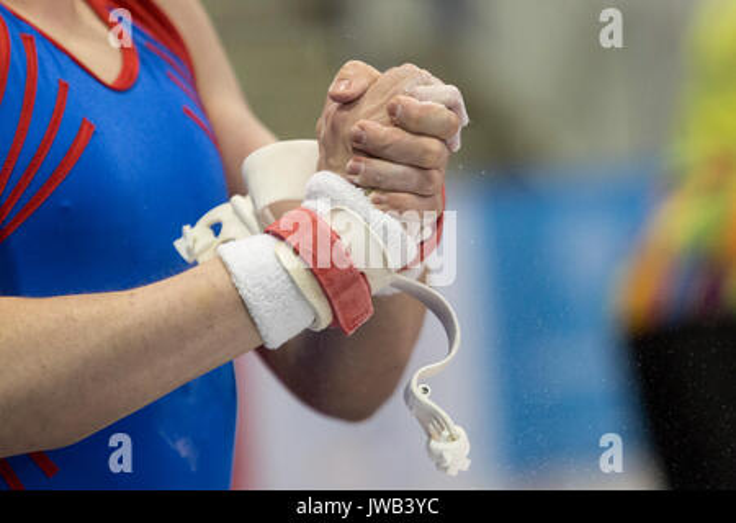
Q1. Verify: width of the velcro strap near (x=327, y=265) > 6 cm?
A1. Nope.

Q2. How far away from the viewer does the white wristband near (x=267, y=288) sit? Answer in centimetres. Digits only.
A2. 89.0

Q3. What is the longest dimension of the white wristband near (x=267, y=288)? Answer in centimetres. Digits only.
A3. 7.6

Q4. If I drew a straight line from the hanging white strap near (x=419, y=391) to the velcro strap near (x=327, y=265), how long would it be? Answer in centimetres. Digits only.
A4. 13.9

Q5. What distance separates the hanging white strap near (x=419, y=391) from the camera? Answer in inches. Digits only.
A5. 38.2

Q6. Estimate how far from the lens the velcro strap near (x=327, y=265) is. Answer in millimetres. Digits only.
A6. 894

